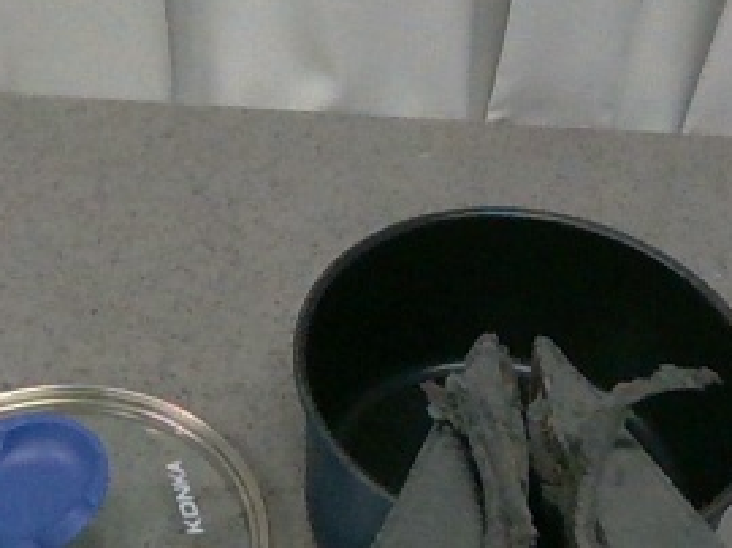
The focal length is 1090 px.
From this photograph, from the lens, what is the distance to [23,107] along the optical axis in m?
0.66

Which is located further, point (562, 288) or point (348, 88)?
point (348, 88)

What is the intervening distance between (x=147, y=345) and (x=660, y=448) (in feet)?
0.76

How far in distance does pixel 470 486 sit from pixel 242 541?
1.166ft

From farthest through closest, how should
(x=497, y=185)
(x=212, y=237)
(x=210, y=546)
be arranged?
(x=497, y=185) > (x=212, y=237) > (x=210, y=546)

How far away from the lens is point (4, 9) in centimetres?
63.9

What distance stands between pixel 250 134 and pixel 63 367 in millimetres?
212

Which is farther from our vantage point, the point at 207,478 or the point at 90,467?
the point at 207,478

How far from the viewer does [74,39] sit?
2.128 ft

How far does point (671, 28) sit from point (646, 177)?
3.66 inches

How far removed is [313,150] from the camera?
64.3cm

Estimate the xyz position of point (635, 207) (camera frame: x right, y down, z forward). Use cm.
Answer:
(15.5, -3.8, 61.6)

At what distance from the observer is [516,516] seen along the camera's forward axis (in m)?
0.08

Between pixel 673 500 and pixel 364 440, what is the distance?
0.38 m

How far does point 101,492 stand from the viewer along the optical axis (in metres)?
0.37

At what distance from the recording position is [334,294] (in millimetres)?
420

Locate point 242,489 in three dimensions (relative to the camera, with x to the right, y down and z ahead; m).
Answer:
(-0.048, 0.083, 0.432)

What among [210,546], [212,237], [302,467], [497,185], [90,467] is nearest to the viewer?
[90,467]

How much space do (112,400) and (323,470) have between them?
0.14m

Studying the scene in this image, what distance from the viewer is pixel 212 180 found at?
0.61 metres

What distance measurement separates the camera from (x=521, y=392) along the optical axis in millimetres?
92

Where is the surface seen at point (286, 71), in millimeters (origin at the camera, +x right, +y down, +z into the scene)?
(-49, -126, 668)

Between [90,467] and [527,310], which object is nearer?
[90,467]
